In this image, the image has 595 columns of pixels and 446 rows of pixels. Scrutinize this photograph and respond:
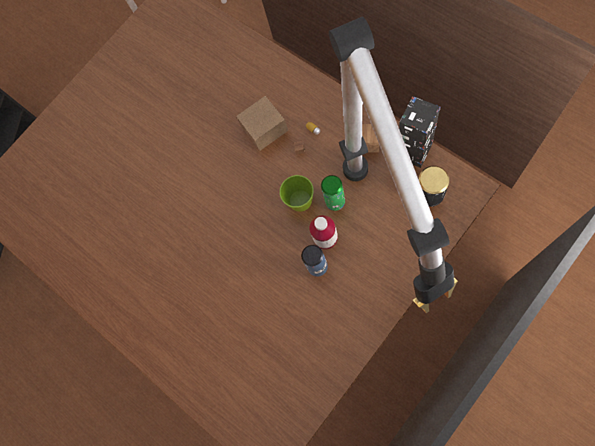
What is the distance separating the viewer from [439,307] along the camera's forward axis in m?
2.174

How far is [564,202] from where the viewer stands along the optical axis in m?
2.223

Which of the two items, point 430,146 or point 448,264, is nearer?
point 448,264

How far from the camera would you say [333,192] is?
139.8 centimetres

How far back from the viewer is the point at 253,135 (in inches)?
60.73

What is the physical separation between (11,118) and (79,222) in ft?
3.908

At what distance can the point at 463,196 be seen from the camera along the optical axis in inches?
58.59

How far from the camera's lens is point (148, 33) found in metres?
1.771

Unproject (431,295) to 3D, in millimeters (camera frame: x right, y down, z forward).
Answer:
(256, 139, 1089)

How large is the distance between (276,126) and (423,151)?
0.403 metres

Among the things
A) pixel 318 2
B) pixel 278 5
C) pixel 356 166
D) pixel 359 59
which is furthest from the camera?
pixel 278 5

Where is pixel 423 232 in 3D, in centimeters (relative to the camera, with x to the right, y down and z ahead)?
(21.6, 1.6, 97.5)

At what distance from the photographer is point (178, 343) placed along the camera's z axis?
4.858 feet

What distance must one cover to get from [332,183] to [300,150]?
0.672ft

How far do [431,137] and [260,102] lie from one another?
474 millimetres

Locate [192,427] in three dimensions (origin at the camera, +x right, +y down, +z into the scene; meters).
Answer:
(-0.402, 0.780, 2.173)

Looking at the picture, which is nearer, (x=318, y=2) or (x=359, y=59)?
(x=359, y=59)

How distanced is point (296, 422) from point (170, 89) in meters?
1.014

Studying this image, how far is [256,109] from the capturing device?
1564 millimetres

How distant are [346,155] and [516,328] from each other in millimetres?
549

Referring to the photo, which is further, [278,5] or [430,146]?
[278,5]

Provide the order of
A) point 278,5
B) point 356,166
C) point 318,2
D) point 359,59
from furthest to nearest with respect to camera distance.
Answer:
point 278,5, point 318,2, point 356,166, point 359,59

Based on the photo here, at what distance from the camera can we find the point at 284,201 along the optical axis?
148.1 centimetres
